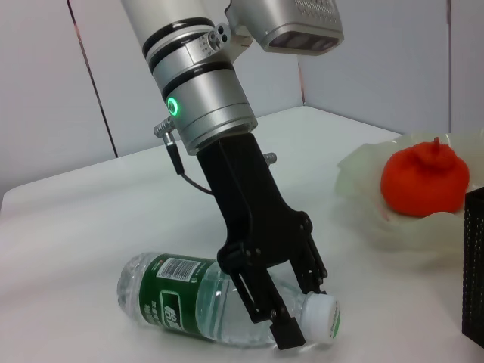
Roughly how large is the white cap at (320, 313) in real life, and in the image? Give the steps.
Actual span ≈ 3.2 cm
Edges: (316, 341), (324, 294)
Span in the image = √((324 − 316)² + (341 − 294)²) = 48 px
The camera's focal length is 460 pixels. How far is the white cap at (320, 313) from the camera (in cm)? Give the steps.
Depth = focal length × actual span / span in the image = 460 × 3.2 / 48 = 30.7 cm
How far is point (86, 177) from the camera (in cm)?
80.3
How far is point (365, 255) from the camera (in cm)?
44.1
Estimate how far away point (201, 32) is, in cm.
31.4
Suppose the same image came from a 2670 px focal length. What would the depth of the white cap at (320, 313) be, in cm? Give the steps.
Depth = focal length × actual span / span in the image = 2670 × 3.2 / 48 = 178.0 cm
